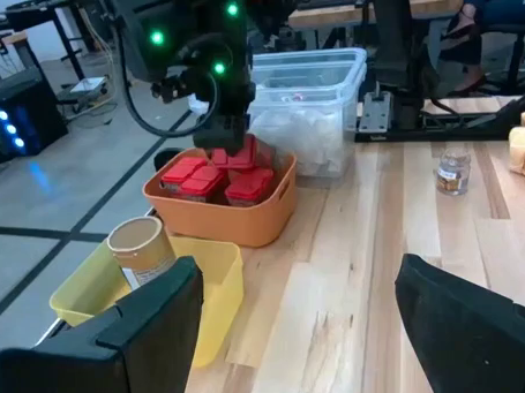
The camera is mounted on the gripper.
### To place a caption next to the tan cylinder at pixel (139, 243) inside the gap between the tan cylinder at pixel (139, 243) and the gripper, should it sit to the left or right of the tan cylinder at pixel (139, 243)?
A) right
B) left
A) right

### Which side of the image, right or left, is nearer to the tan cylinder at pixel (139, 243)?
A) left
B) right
A) left

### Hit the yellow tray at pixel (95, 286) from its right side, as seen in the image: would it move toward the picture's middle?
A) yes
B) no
B) no

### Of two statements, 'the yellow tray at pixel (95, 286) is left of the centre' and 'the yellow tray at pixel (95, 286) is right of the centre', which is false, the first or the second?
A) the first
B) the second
B) the second

